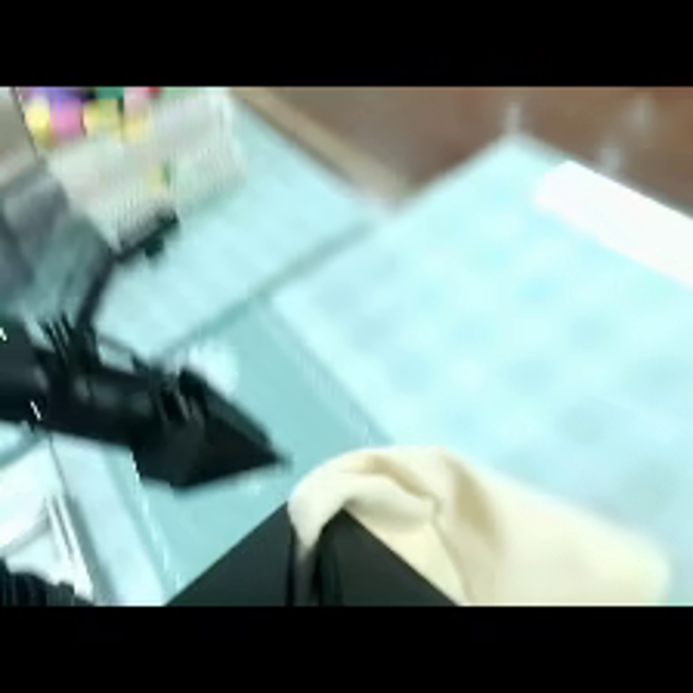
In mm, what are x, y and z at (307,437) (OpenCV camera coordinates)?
(7, 53, 705)

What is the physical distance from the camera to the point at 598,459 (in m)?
0.575

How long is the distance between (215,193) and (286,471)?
1.677ft

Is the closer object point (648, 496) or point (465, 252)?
point (648, 496)

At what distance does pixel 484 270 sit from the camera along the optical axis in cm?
74.6

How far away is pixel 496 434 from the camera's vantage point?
0.626 metres

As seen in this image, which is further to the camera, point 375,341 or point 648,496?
point 375,341

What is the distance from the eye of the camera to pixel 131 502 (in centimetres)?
74.5

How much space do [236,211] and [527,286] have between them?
43.9cm

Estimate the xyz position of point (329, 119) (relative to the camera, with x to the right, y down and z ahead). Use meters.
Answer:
(0.041, -0.385, 1.025)

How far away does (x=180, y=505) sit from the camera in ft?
2.350

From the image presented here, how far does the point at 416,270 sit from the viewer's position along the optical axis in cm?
78.3

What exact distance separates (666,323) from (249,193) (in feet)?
1.920

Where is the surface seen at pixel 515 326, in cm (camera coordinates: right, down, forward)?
(20.9, -5.7, 69.1)

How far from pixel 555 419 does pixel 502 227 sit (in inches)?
10.03

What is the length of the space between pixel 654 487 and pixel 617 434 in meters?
0.057

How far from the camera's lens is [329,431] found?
27.55 inches

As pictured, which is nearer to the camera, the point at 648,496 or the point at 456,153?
the point at 648,496

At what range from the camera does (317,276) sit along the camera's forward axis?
0.840 metres

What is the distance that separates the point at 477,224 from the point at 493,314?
13.2cm

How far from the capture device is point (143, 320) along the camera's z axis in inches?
35.85
